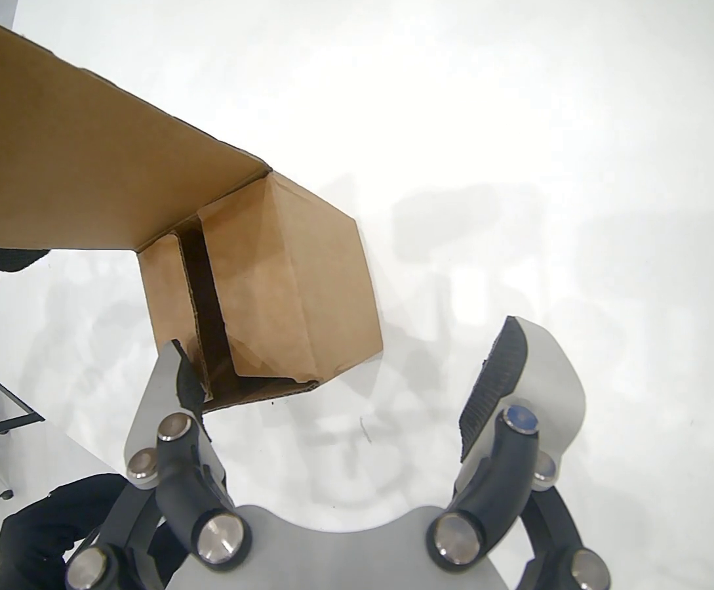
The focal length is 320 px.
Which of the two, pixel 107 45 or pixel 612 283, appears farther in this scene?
pixel 107 45

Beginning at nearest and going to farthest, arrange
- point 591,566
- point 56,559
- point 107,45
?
point 591,566 → point 107,45 → point 56,559

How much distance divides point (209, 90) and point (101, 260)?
18.1cm

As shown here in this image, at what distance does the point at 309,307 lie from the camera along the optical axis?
0.393 feet

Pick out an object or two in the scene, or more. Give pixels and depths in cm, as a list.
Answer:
- white table (534, 125): 15.5 cm

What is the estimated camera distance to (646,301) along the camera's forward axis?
0.14 metres

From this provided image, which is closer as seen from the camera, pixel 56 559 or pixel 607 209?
pixel 607 209

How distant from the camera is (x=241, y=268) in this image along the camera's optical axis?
117 millimetres

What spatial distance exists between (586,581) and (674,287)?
13.7 cm

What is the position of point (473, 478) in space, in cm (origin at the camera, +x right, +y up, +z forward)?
(2.6, -4.2, 7.0)

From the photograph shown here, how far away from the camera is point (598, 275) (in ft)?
0.48

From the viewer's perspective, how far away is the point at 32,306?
1.096ft

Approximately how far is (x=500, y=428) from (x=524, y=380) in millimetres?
16

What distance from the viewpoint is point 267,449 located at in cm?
22.2

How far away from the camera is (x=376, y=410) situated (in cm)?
19.1

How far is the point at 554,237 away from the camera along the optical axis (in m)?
0.15

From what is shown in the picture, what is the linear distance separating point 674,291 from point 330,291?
6.06 inches

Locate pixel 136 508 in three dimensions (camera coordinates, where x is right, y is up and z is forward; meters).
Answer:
(-0.055, -0.053, 0.074)
